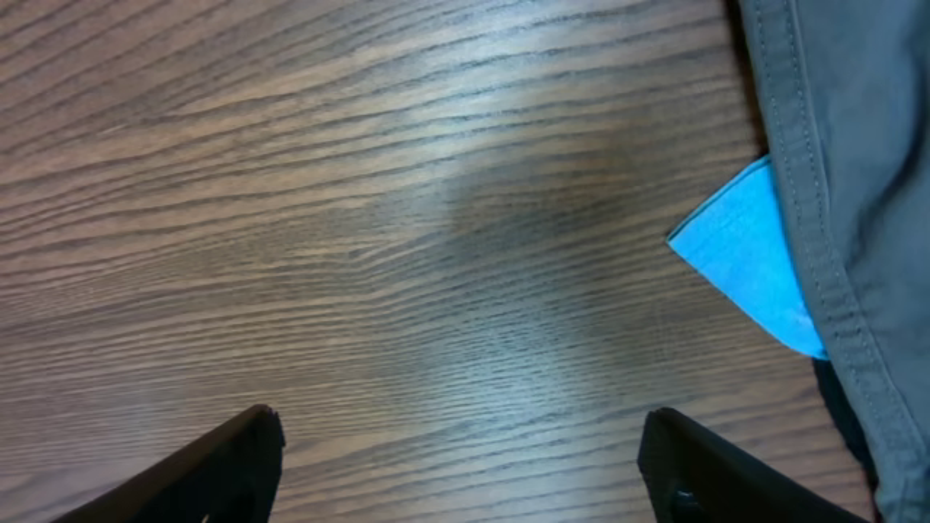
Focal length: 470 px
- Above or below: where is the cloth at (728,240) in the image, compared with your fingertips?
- above
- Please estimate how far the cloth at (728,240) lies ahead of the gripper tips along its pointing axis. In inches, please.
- ~3.4 inches
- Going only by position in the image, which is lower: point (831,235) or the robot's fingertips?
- the robot's fingertips
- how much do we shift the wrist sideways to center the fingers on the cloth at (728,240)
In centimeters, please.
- right by 9.7 centimeters
